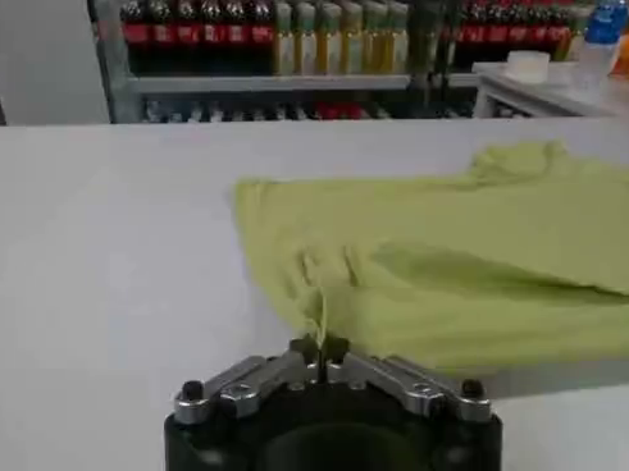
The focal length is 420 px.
The distance from the surface at (x=86, y=419) to the surface at (x=483, y=42) is 1.52 m.
The distance from the surface at (x=391, y=35) to the surface at (x=524, y=122) is 0.75 m.
The distance from the surface at (x=60, y=71) to the surface at (x=73, y=120) is 0.21 m.
The distance between the camera and the surface at (x=149, y=41) comes out to 1.17 m.
Between the surface at (x=483, y=42) and the surface at (x=60, y=71), the one closer to the camera is the surface at (x=483, y=42).
